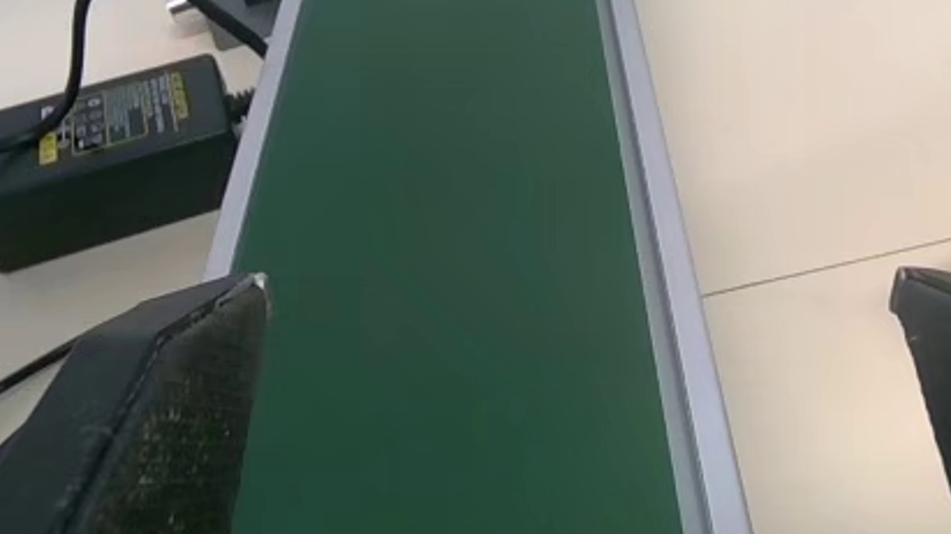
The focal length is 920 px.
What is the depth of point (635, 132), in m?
0.203
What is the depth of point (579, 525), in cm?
13.7
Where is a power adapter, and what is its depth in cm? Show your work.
Position in the image: (142, 156)
Opposite edges: (76, 107), (117, 239)
Size in the image = sqrt((117 - 76)^2 + (239 - 107)^2) = 138 px
True size: about 4.9 cm
Depth = focal length * true size / size in the image = 920 * 4.9 / 138 = 32.7 cm
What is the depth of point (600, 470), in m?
0.144
